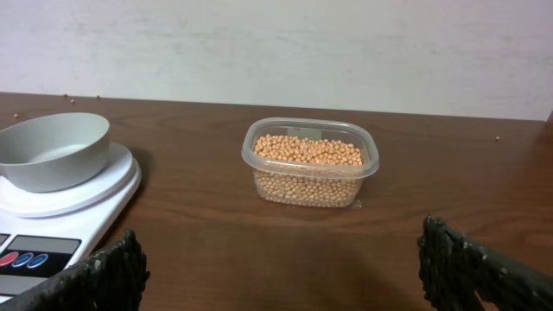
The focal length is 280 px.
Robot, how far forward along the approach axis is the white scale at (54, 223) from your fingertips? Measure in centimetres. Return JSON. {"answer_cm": 15.4}
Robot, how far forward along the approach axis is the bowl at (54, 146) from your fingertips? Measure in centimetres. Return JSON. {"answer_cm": 25.3}
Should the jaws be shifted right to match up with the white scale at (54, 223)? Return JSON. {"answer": false}
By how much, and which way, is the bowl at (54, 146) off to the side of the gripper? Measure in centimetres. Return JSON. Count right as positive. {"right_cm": -28.2}
